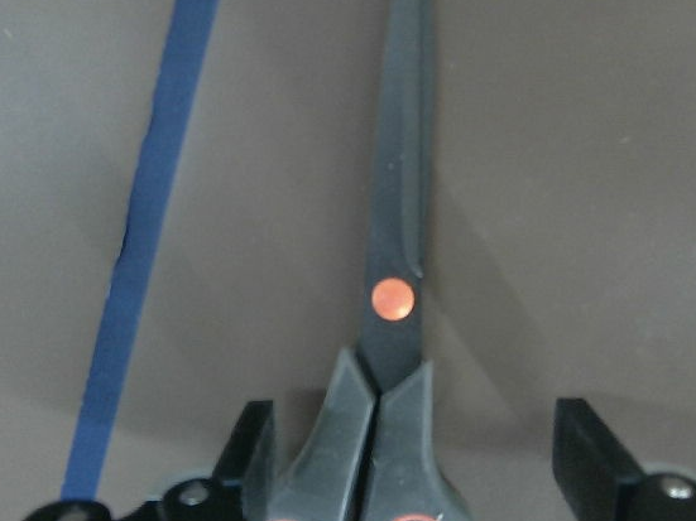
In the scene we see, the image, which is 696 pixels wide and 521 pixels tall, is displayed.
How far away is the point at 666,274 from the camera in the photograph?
0.138 m

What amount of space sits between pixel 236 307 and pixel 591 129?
0.096 metres

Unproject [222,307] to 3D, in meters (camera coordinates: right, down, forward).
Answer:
(-0.032, 0.012, 0.153)

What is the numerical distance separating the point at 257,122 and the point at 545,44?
6.9 centimetres

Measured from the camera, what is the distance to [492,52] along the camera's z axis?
0.135m

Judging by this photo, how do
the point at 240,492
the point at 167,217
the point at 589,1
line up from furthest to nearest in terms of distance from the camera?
the point at 167,217 → the point at 589,1 → the point at 240,492

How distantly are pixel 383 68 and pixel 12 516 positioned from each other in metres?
0.160

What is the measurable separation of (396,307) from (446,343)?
1.8 cm

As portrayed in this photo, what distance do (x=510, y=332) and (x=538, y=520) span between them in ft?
0.170

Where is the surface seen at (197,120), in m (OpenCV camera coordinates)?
(-0.036, -0.034, 0.146)

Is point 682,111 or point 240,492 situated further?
point 682,111

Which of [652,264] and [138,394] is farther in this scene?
[138,394]

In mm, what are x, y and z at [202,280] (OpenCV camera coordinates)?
(-37, 5, 152)

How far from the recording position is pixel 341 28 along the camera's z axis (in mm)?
138

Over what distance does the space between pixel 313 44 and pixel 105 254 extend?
0.074 metres

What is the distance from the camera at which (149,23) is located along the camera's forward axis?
0.144 metres

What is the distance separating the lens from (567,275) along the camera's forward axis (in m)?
0.141

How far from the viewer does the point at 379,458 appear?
140mm

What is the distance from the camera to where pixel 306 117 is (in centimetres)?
14.2

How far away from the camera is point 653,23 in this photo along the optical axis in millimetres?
130

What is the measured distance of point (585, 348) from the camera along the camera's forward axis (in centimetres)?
14.3

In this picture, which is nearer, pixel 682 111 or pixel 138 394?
pixel 682 111

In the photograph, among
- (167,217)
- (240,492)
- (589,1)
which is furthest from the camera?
(167,217)
